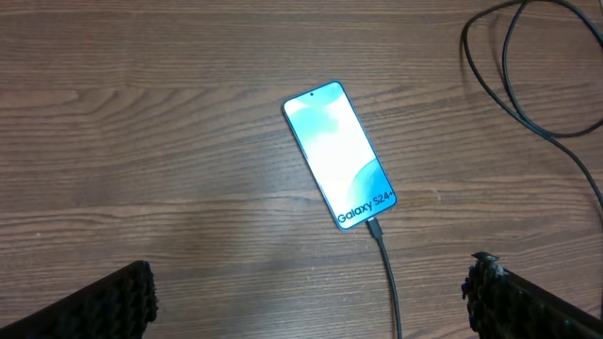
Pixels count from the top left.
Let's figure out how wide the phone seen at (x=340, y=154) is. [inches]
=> I'd say 2.9 inches.
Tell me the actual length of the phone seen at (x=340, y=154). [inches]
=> I'd put the phone seen at (x=340, y=154) at 6.2 inches.
